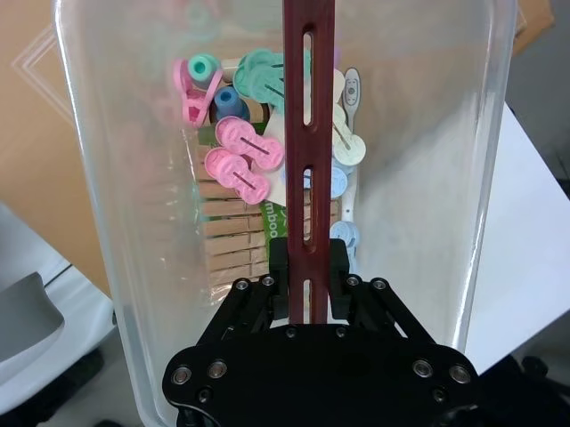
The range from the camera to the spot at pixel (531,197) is 43 centimeters.
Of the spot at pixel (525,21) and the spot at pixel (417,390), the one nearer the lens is the spot at pixel (417,390).
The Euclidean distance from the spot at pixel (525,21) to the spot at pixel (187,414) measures 54 centimeters.
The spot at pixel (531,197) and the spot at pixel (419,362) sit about 42 centimeters from each other.
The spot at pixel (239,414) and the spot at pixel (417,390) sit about 5 centimeters from each other.
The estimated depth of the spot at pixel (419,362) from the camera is 11 centimeters.
